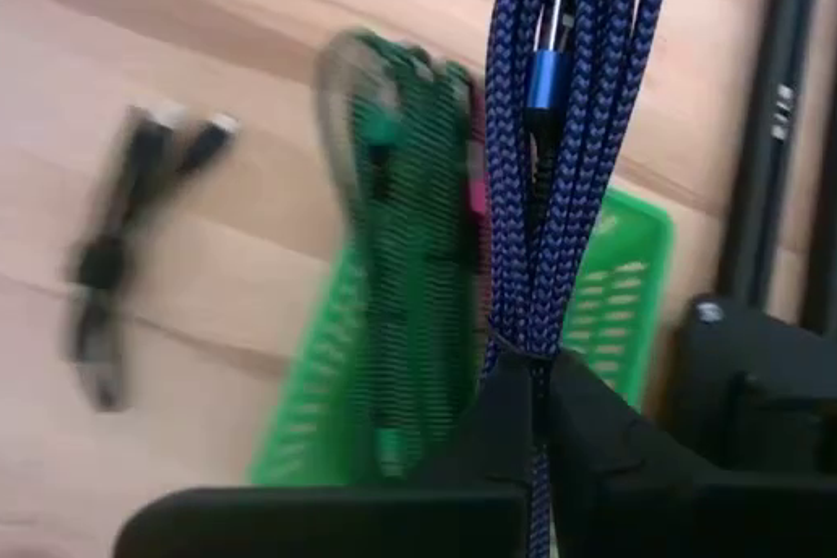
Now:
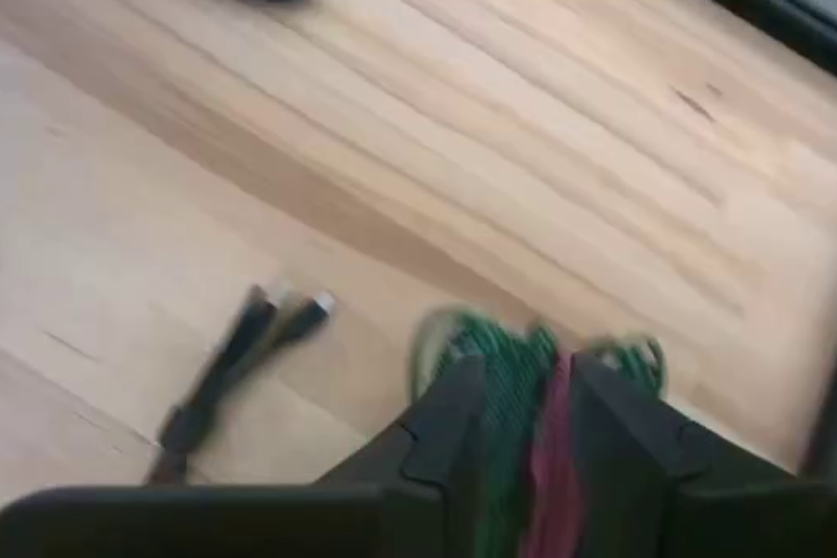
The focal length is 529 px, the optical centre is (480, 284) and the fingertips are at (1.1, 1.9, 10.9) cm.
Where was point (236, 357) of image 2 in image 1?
[137, 184]
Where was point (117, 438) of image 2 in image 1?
[20, 296]
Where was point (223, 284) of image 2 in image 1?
[100, 118]
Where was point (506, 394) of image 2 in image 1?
[424, 134]
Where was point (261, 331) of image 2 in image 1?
[158, 155]
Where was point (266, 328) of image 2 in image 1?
[163, 152]
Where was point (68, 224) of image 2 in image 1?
out of view
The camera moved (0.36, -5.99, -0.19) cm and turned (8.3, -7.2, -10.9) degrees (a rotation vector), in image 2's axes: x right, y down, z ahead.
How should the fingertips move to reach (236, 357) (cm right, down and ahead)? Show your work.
In image 1: (137, 184)
Lens distortion: small
With the camera's turn undone = (137, 184) rotated by (-8.3, 7.2, 10.9) degrees = (246, 214)
Shift in y = 214 - 357 = -143 px
Pixels from centre = 214 - 284 = -70 px
Depth = (focal length · move down - pixels from centre · move ahead) / shift = (529 · (-5.99) - (-70) · (-0.19)) / (-143) = (-3168.71 - 13.3) / (-143) = -3182.01 / (-143) = 22.3 cm
Right of the camera = (x - centre x) · depth / focal length = (236 - 480) · 22.3 / 529 = -10.3 cm
Down from the camera = (y - centre y) · depth / focal length = (357 - 284) · 22.3 / 529 = 3.1 cm
From the fingertips = (right, down, depth) - fingertips = (-10.3, 3.1, 22.3) - (1.1, 1.9, 10.9) = (-11.4, 1.2, 11.4) cm
If I closed now, would that point be between the fingertips? no
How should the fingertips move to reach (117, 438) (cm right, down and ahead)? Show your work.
In image 1: (20, 296)
Lens distortion: small
With the camera's turn undone = (20, 296) rotated by (-8.3, 7.2, 10.9) degrees = (123, 294)
Shift in y = 294 - 438 = -144 px
Pixels from centre = 294 - 284 = 10 px
Depth = (focal length · move down - pixels from centre · move ahead) / shift = (529 · (-5.99) - 10 · (-0.19)) / (-144) = (-3168.71 - (-1.9)) / (-144) = -3166.81 / (-144) = 22.0 cm
Right of the camera ≈ -15.3 cm
Down from the camera ≈ 6.5 cm
From the fingertips = (right, down, depth) - fingertips = (-15.3, 6.5, 22.0) - (1.1, 1.9, 10.9) = (-16.4, 4.6, 11.1) cm
If I closed now, would that point be between the fingertips? no
